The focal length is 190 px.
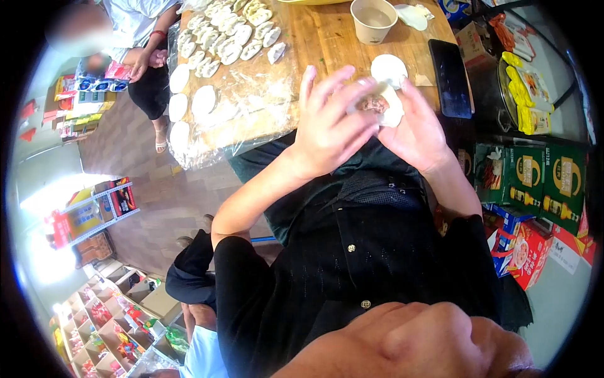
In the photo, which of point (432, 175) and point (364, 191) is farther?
point (364, 191)

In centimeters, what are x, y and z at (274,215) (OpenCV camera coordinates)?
(-8.6, 6.0, 50.7)

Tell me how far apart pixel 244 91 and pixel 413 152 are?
331 millimetres

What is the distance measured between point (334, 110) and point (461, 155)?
2.948 feet

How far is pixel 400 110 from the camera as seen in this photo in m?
0.211

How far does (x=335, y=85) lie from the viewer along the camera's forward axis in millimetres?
176

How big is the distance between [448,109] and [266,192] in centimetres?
36.1

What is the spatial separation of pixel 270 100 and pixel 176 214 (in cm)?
142.5

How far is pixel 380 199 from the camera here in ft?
1.111

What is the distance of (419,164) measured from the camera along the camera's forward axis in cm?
22.9

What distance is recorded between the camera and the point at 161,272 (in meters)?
1.784

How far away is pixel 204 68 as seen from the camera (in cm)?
32.9

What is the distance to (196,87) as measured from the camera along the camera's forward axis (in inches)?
14.13

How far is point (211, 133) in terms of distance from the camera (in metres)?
0.382

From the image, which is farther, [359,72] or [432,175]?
[359,72]

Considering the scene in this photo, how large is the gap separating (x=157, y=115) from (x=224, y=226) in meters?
0.795

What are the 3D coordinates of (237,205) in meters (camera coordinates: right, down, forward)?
(-0.120, 0.023, 0.323)

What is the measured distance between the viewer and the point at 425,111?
175 mm

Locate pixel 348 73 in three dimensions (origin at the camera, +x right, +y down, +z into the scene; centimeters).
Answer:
(4.4, -12.6, 17.4)

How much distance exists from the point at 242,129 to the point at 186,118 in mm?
174
